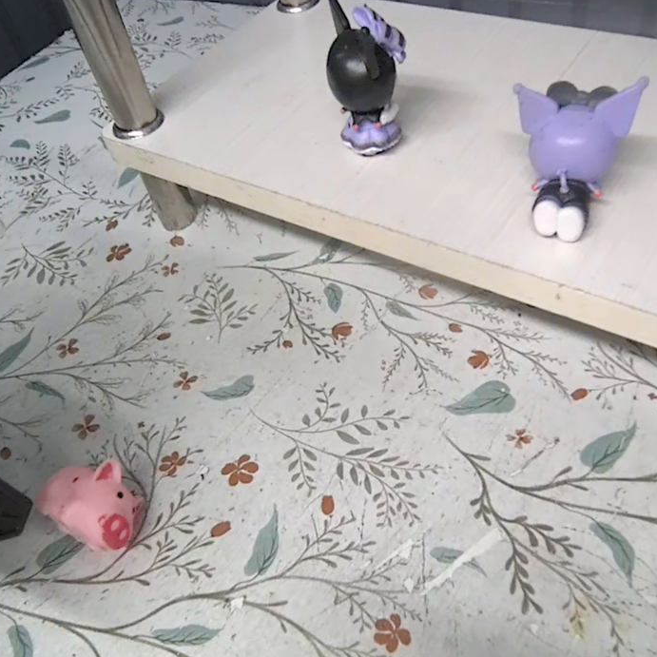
Question: To grasp the pink pig, what opening width is needed? Measure in cm.
Answer: 4.1 cm

Question: What's the camera depth reading for the pink pig? Measure in cm.
Answer: 26.8 cm

Question: What's the z-distance of the purple toy at x=577, y=123 from the camera? Measure in cm.
Answer: 26.0 cm

